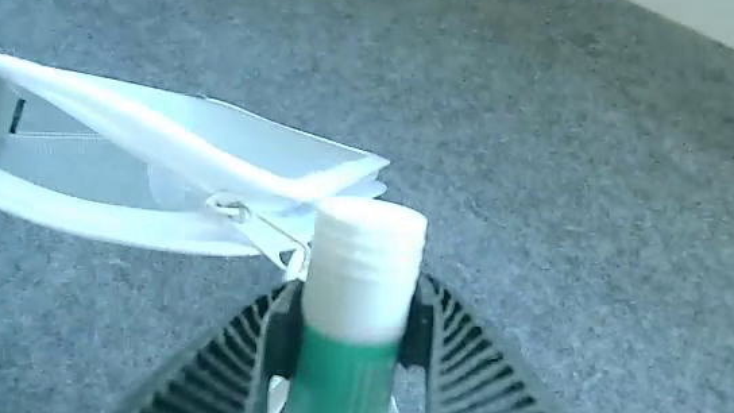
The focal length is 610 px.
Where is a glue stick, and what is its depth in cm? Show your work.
Location: (367, 242)
Edge pixels: (303, 345), (396, 362)
Size in the image = √((396 - 303)² + (362 - 345)²) = 95 px
Physical size ≈ 1.8 cm
Distance = focal length · physical size / size in the image = 610 · 1.8 / 95 = 11.6 cm
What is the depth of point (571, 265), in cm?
33.1
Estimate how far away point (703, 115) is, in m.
0.400
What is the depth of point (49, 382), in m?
0.292
